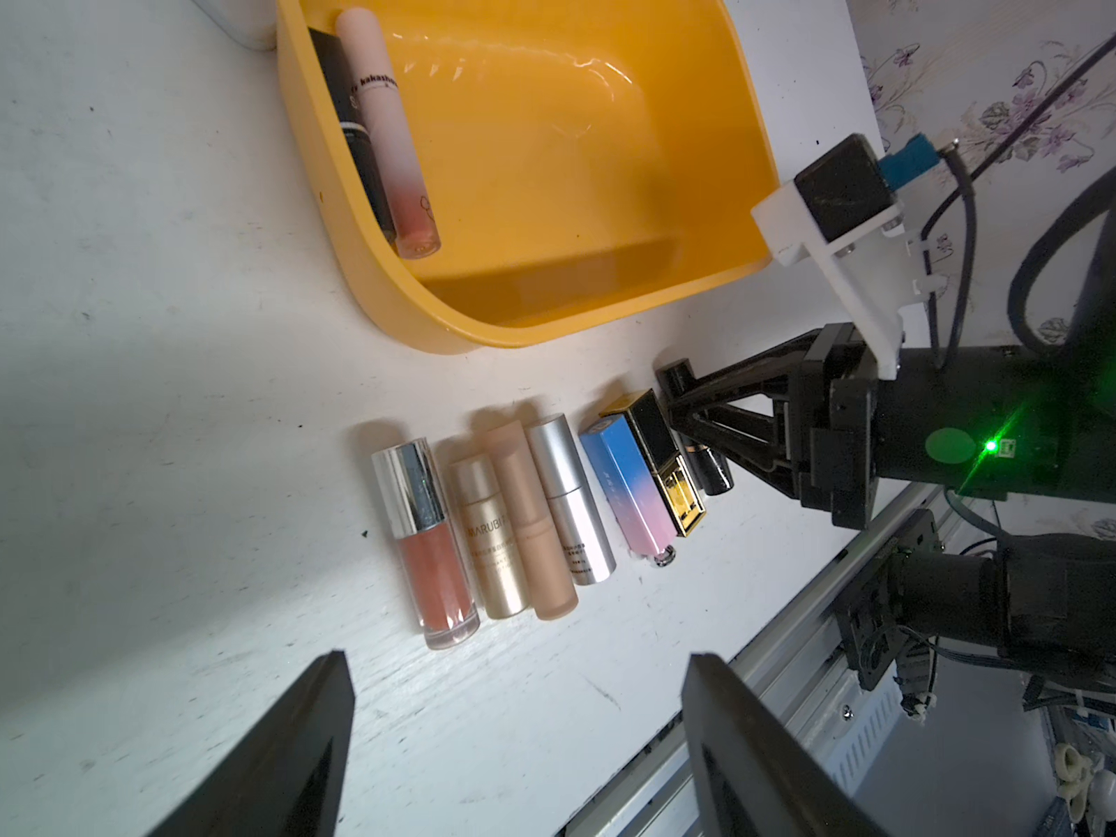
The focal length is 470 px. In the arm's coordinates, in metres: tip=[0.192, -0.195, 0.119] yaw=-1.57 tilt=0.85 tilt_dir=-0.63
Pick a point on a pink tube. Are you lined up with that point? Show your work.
Pink tube: at (359, 30)
Spot straight below the gripper: (381, 596)
Error right in the image ≈ -0.027 m
Error up in the image ≈ 0.208 m
Image right, in the arm's axes = (cos(yaw), sin(yaw)) = (cos(-1.57), sin(-1.57)) = (0.001, -1.000)
Image up, in the arm's axes = (-sin(yaw), cos(yaw)) = (1.000, 0.001)
Move = error right × image right + error up × image up = -0.027 × (0.001, -1.000) + 0.208 × (1.000, 0.001) = (0.208, 0.027) m
New position = tip + move = (0.192, -0.195) + (0.208, 0.027) = (0.400, -0.168) m
Length of the move = √(0.208² + 0.027²) = 0.210 m
Lined up (within 0.02 m)? 0.210 ≥ 0.02, so no
